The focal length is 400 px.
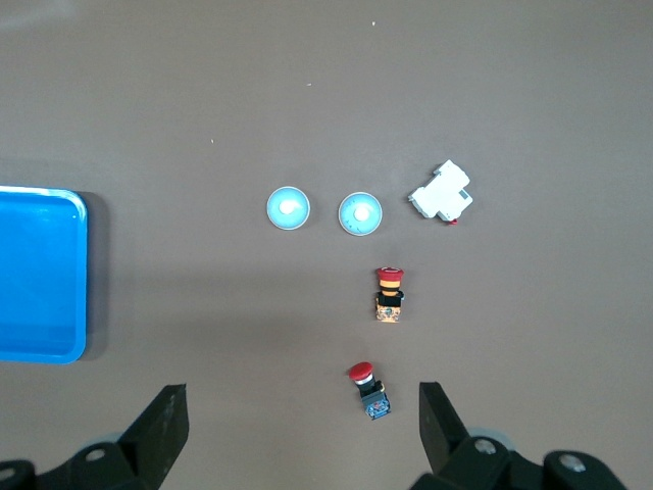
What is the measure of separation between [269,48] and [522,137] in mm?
395

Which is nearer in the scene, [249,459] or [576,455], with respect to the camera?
[576,455]

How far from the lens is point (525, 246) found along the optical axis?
590 millimetres

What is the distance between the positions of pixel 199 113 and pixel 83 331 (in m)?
0.368

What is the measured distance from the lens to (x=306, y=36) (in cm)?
57.6

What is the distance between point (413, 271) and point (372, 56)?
32.2cm

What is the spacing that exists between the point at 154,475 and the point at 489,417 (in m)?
0.608

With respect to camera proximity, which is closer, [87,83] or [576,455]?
[576,455]

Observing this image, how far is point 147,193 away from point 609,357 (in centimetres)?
75.0

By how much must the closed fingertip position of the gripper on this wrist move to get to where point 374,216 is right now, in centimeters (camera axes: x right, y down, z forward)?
(7.6, -10.2, 39.8)

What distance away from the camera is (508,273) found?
594 mm

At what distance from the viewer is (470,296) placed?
1.963ft

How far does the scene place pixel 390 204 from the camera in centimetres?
59.2

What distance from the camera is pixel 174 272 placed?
60.7cm

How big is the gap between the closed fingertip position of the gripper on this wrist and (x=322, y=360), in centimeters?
46.4

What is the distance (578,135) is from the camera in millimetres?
576

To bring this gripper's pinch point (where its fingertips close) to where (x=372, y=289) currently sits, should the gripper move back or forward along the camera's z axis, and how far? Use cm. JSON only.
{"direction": "forward", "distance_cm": 43.8}

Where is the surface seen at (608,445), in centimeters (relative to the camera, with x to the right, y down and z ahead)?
(43.6, 31.0, 60.9)

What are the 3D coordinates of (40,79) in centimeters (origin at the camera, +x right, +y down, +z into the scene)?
(-43.5, -25.3, 59.0)

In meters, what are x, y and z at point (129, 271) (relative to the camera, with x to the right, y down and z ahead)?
(-0.309, 0.038, 0.609)

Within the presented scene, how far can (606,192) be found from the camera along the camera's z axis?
0.580 meters

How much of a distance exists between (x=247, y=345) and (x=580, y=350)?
512mm

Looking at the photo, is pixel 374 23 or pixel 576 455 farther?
pixel 374 23

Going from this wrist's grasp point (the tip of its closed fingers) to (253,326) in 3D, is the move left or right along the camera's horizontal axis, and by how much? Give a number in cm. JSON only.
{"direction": "left", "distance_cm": 10.6}

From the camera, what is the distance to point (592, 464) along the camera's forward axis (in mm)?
94
